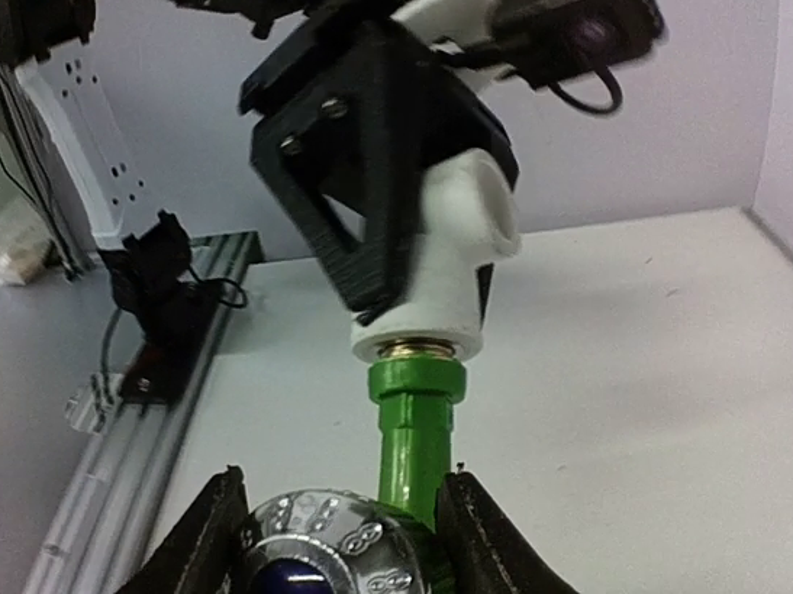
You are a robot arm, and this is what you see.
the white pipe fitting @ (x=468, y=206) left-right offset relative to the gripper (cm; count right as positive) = +3.4
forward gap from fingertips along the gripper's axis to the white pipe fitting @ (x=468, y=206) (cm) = 6.6
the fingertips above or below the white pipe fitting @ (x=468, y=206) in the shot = below
